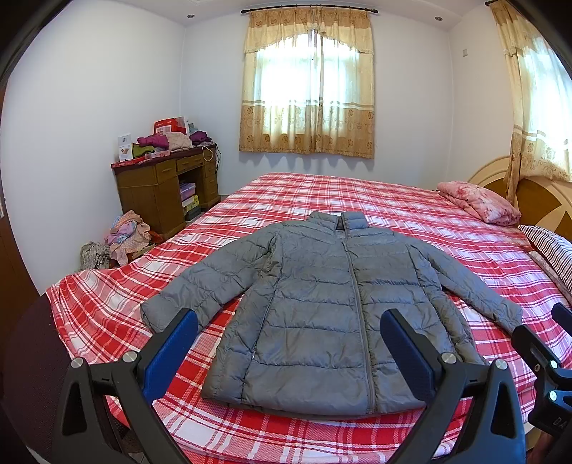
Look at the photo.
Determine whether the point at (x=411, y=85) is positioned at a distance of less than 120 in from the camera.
yep
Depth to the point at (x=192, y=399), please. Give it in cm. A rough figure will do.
approximately 25 cm
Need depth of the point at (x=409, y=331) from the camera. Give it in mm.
approximately 84 mm
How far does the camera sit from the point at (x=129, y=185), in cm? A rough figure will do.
approximately 157 cm
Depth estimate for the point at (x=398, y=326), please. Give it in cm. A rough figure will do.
approximately 9 cm
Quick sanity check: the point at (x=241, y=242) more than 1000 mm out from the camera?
nope
